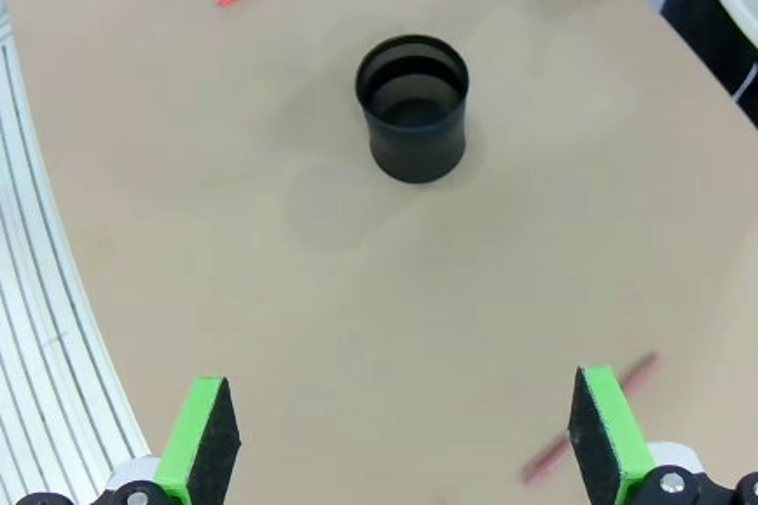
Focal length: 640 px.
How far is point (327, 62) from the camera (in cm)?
58.0
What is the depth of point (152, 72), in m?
0.594
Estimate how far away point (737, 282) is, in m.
0.476
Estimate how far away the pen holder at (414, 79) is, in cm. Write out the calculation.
Physical size ≈ 12.0 cm
Edge pixels: (413, 35), (413, 182)
Apparent size = 182 − 35 = 147 px
Distance from the camera = focal length × physical size / apparent size = 640 × 12.0 / 147 = 52.2 cm
